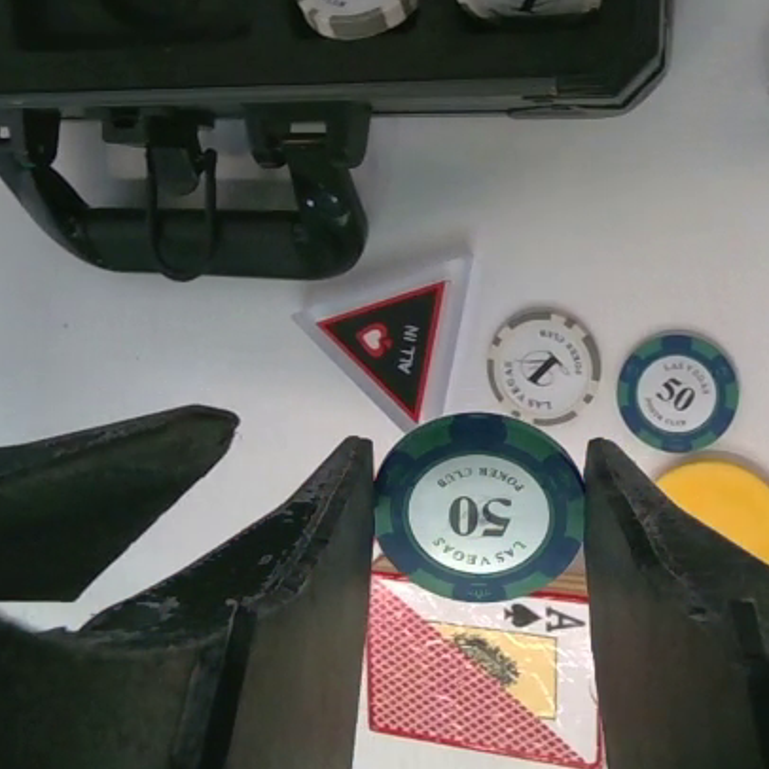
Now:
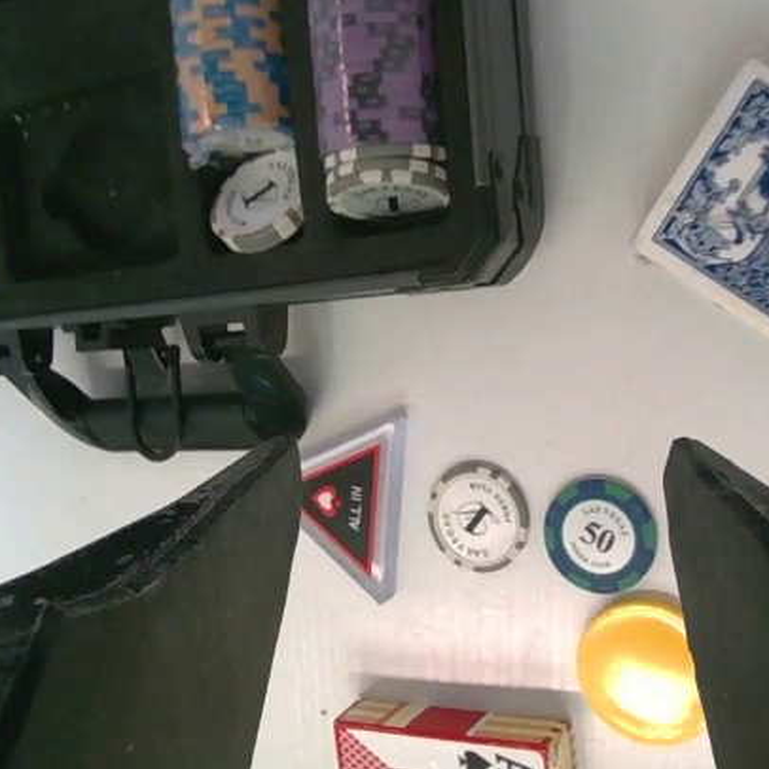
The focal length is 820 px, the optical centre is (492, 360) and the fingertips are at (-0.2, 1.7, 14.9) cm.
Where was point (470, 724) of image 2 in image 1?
[520, 576]
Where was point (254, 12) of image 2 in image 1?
out of view
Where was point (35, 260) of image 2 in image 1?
[47, 27]
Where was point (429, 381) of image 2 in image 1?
[506, 218]
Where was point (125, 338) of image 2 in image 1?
[164, 131]
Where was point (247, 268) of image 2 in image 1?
[342, 57]
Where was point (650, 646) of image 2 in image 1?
[721, 505]
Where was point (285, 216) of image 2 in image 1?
[395, 0]
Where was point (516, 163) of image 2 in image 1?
out of view
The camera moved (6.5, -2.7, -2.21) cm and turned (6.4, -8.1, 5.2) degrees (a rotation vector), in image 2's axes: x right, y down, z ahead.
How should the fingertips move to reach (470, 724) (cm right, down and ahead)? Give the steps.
Match in image 1: (520, 576)
Lens distortion: small
With the camera's turn undone = (520, 576) rotated by (-6.4, 8.1, -5.2) degrees = (666, 673)
Parallax in x = 666 − 470 = 196 px
Pixels from centre = 666 − 492 = 174 px
Depth = (focal length × move right − pixels from centre × move ahead) ÷ parallax = (820 × 6.5 − 174 × (-2.21)) ÷ 196 = (5330 − (-384.54)) ÷ 196 = 5714.54 ÷ 196 = 29.2 cm
Right of the camera = (x − centre x) × depth ÷ focal length = (470 − 492) × 29.2 ÷ 820 = -0.8 cm
Down from the camera = (y − centre y) × depth ÷ focal length = (724 − 360) × 29.2 ÷ 820 = 13.0 cm
Offset = (right, down, depth) − fingertips = (-0.8, 13.0, 29.2) − (-0.2, 1.7, 14.9) = (-0.6, 11.3, 14.3) cm
If I closed now, would that point be between the fingertips? no
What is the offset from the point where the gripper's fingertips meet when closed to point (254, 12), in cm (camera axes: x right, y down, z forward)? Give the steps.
Match in image 1: out of view, so can't triangulate
Depth ≈ 24.9 cm
Right of the camera ≈ -7.3 cm
Down from the camera ≈ -10.7 cm
Offset = (right, down, depth) − fingertips = (-7.3, -10.7, 24.9) − (-0.2, 1.7, 14.9) = (-7.1, -12.4, 10.0) cm
If I closed now, would that point be between the fingertips? no
